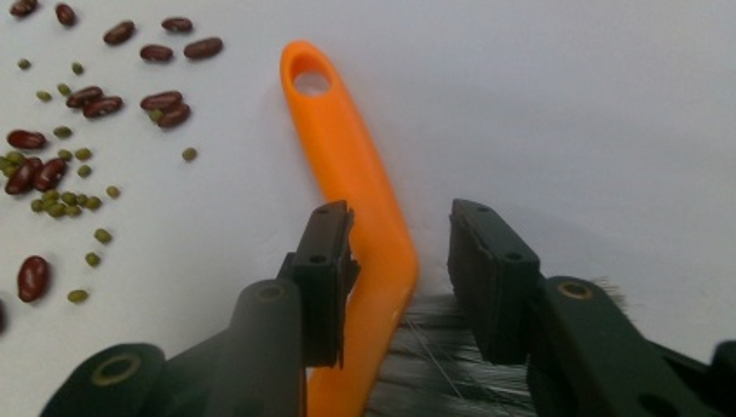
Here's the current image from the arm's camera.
Question: I want to know how far the spot at [214, 258] is from the camera.
Answer: roughly 130 mm

Question: Work out how far the spot at [571, 225] is from the camera's viewpoint.
Answer: roughly 131 mm

Question: the depth at the brush handle at [348, 157]?
Answer: roughly 130 mm

